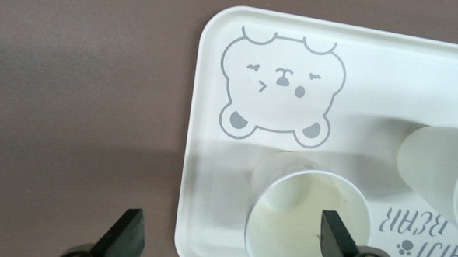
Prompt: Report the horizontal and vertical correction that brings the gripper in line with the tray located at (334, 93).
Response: Shift it 80mm right and 70mm up.

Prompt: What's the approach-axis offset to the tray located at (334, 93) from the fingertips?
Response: Looks like 94mm.

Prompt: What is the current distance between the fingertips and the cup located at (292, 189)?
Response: 105mm away.

